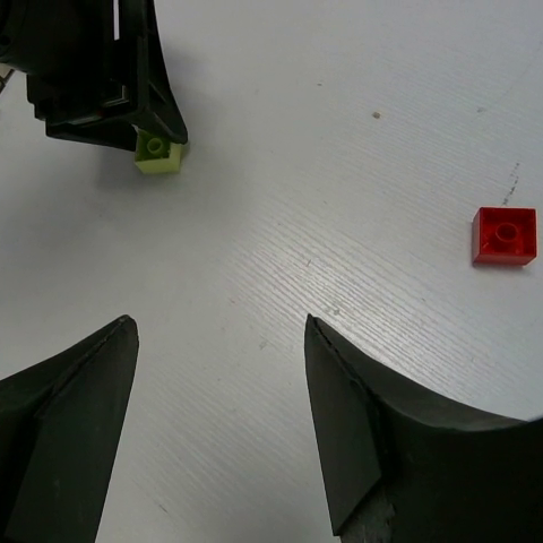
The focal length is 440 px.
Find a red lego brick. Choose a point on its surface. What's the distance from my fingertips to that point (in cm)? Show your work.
Where the fingertips would meet: at (220, 327), depth: about 14.9 cm
Red lego brick: at (503, 231), depth: about 28.0 cm
Ahead = object depth - fingertip depth = 28.0 - 14.9 = 13.1 cm
Right of the fingertips: about 17.5 cm
Down from the fingertips: about -4.6 cm
Straight-line distance = sqrt(ahead^2 + right^2 + down^2) = sqrt(13.1^2 + 17.5^2 + (-4.6)^2) = 22.3 cm
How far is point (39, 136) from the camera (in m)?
0.423
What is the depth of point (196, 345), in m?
0.326
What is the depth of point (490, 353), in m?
0.277
